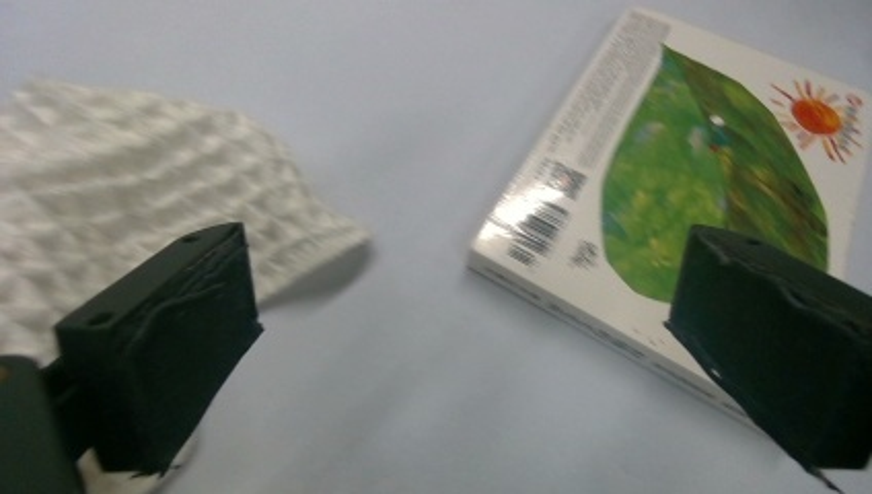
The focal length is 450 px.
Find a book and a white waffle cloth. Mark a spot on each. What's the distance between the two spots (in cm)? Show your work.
Book: pixel (700, 175), depth ≈ 19.0 cm
White waffle cloth: pixel (134, 186), depth ≈ 16.5 cm
Difference in the image plane ≈ 22.5 cm
Depth difference = 19.0 - 16.5 = 2.5 cm
Total distance = √(difference in the image plane² + depth difference²) = √(22.5² + 2.5²) = 22.6 cm
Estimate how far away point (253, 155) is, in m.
0.173
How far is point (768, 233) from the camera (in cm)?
17.9
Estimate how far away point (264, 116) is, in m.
0.217
